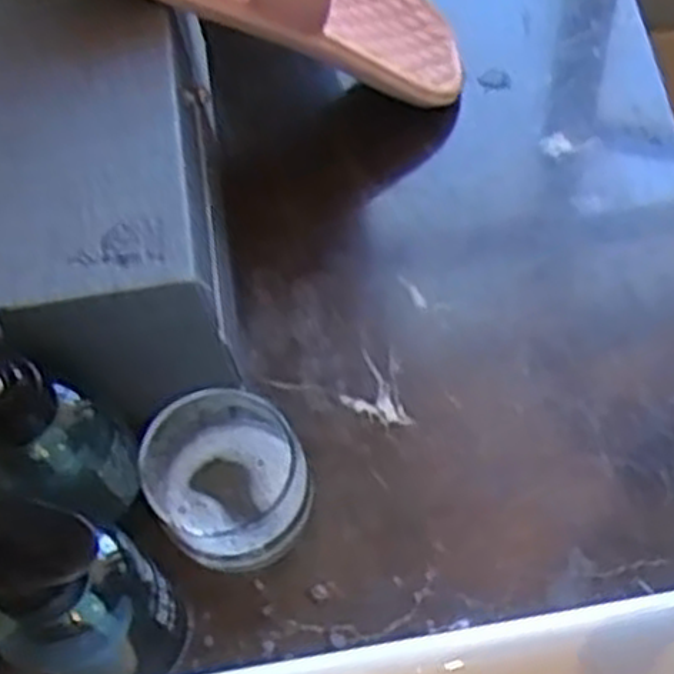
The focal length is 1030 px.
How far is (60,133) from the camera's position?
481mm

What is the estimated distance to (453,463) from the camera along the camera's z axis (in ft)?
1.736

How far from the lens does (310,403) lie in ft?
1.807

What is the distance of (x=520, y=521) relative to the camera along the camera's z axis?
1.669 ft

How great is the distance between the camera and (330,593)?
0.503m

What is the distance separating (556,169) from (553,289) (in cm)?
9.0

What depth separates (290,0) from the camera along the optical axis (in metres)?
0.523

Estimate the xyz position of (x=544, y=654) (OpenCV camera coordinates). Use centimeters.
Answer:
(7.5, 11.4, 35.7)

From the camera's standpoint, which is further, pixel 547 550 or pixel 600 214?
pixel 600 214

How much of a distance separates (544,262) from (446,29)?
0.554 feet

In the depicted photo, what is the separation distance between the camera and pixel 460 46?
64.5 cm

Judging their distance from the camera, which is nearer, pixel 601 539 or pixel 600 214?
pixel 601 539

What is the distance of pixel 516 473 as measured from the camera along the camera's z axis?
1.718ft

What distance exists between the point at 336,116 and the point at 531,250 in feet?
0.524

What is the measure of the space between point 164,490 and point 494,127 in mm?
300

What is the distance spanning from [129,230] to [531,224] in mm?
250

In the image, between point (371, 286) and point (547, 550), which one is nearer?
point (547, 550)

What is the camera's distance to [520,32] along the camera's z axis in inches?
26.38

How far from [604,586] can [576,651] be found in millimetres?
144

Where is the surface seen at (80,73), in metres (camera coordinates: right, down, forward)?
(-0.116, -0.121, 0.501)

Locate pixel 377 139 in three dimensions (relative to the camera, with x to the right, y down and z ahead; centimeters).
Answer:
(2.8, -12.1, 64.5)
